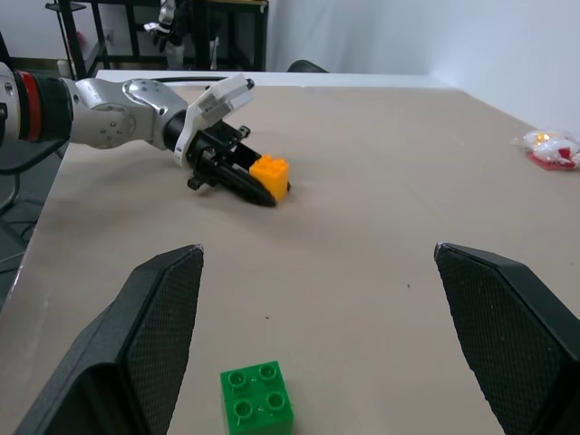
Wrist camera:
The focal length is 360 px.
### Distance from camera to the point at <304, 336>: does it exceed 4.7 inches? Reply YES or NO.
YES

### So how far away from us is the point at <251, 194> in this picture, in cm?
roughly 36.3 centimeters

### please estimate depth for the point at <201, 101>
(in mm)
roughly 343 millimeters

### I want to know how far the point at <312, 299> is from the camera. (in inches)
roughly 10.7 inches

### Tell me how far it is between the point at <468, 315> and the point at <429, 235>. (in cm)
roughly 28.9 centimeters

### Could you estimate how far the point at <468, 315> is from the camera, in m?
roughly 0.085 meters

